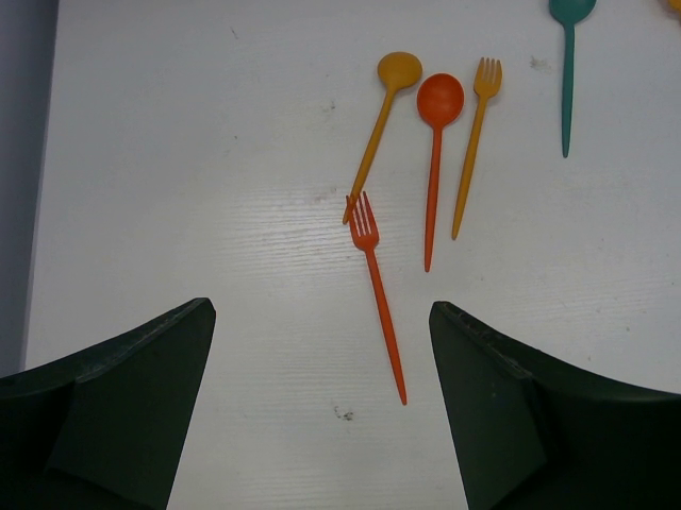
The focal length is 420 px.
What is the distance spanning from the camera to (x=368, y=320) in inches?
13.51

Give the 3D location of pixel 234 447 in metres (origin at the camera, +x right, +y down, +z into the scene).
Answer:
(-0.081, 0.149, 0.332)

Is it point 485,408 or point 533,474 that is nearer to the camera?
point 533,474

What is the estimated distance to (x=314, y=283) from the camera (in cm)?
35.3

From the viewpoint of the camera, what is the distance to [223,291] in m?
0.36

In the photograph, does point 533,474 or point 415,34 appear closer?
point 533,474

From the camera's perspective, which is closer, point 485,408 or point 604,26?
point 485,408

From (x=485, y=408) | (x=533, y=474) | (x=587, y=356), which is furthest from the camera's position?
(x=587, y=356)

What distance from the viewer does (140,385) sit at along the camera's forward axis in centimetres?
9.7

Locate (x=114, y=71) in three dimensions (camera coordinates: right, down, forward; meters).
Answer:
(-0.224, -0.193, 0.416)

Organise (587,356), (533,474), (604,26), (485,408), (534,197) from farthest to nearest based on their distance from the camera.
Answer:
(604,26), (534,197), (587,356), (485,408), (533,474)

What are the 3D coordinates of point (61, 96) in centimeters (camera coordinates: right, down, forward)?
(-27.8, -16.8, 41.6)

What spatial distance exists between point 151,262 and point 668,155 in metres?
0.46

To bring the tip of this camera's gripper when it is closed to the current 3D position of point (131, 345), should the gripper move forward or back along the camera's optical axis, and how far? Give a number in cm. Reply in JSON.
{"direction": "back", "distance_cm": 5.1}

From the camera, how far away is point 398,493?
31.5cm

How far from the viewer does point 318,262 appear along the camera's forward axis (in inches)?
14.04

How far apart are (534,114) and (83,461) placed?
1.323ft

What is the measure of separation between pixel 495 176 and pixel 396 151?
8.8cm

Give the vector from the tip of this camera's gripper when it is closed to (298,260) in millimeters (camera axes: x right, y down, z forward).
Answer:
(-26, -18, 209)

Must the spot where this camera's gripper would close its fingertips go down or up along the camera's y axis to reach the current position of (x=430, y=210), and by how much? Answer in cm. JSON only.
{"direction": "up", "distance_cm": 6.1}

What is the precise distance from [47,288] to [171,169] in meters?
0.16

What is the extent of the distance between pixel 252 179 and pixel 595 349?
31.9 cm

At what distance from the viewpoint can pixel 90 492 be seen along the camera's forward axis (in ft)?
0.26

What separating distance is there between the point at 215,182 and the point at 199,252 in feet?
0.22

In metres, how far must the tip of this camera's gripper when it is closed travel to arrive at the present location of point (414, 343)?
0.20

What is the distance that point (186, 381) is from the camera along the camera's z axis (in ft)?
0.41

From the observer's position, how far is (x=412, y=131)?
14.70 inches
